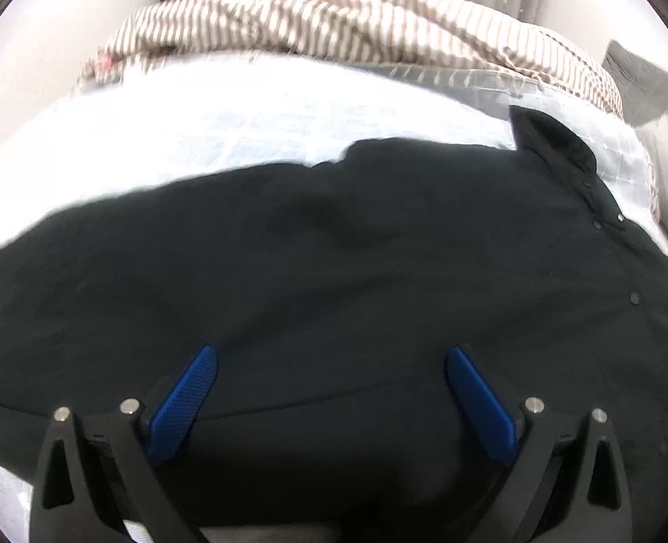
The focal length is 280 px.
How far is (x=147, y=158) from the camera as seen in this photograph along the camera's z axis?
0.17 metres

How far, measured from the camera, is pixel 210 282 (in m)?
0.12

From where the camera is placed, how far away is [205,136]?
198 millimetres

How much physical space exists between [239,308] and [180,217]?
0.227ft

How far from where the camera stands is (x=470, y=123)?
0.32 meters

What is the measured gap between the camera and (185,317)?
11.1cm

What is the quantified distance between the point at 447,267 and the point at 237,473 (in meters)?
0.14

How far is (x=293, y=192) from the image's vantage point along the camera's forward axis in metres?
0.15

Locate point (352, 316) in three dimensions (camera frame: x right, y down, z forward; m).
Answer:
(0.008, 0.020, 0.122)

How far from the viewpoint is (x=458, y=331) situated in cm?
12.0

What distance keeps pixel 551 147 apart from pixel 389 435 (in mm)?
391

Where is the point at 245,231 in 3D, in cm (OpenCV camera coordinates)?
(-4.6, -2.1, 13.9)

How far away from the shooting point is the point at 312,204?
0.491 ft

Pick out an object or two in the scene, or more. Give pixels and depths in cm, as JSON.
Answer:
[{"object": "pale blue bedsheet", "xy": [252, 116], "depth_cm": 22.8}, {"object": "black button-front shirt", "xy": [319, 279], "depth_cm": 12.9}, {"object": "large black garment", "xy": [342, 279], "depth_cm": 13.0}]

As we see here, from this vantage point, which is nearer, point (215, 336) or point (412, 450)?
point (412, 450)

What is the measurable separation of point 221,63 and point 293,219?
0.50m

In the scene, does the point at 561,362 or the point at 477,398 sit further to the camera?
the point at 561,362
